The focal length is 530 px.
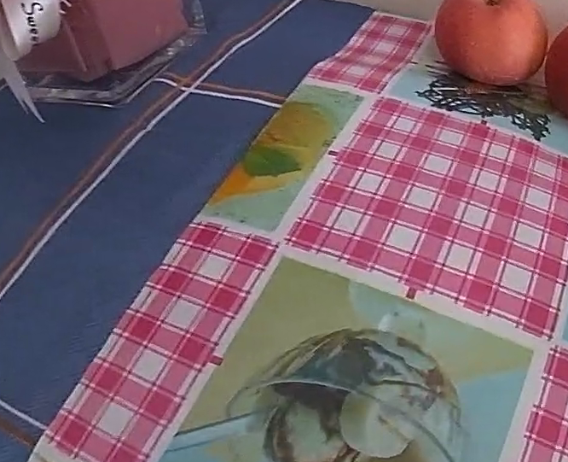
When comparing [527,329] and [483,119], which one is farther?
[483,119]

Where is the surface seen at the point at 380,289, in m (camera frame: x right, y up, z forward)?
(0.040, -0.023, 0.215)

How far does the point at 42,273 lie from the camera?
0.246 metres

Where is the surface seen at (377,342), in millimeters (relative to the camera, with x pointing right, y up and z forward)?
(37, -43, 199)

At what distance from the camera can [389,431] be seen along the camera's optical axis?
0.174 metres

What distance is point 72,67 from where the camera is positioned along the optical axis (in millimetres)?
334

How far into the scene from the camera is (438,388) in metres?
0.183

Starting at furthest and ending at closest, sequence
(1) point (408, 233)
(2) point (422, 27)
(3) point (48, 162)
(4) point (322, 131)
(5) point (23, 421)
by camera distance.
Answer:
(2) point (422, 27), (3) point (48, 162), (4) point (322, 131), (1) point (408, 233), (5) point (23, 421)

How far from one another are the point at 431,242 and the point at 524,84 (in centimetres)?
17.5

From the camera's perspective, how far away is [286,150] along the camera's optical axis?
278 millimetres

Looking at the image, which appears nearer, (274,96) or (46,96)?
(274,96)

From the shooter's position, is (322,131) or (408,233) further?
(322,131)

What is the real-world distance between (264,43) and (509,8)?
0.565 ft

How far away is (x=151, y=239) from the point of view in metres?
0.250

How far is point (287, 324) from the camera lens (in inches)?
8.20

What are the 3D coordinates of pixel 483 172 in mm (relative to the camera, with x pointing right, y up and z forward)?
(99, 34, 253)

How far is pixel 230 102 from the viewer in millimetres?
321

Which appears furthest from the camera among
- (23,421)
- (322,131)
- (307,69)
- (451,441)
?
(307,69)

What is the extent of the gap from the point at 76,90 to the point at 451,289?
28.7cm

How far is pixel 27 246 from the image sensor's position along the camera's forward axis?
0.860 feet

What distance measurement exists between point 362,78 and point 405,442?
0.746 feet

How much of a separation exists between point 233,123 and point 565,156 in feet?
0.618

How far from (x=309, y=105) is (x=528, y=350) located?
183 millimetres
